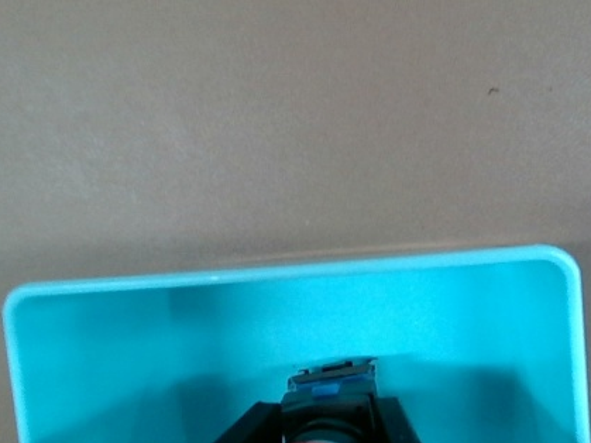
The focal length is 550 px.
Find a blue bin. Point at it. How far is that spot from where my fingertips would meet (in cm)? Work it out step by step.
Where the fingertips would meet: pixel (326, 427), depth ≈ 16.4 cm
Blue bin: pixel (133, 370), depth ≈ 17.6 cm
Ahead = object depth - fingertip depth = 17.6 - 16.4 = 1.2 cm
Right of the fingertips ≈ -6.4 cm
Down from the fingertips ≈ -1.4 cm
Distance = √(ahead² + right² + down²) = √(1.2² + (-6.4)² + (-1.4)²) = 6.7 cm
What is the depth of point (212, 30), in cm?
19.9
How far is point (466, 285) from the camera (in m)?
0.190
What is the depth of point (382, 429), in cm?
13.9
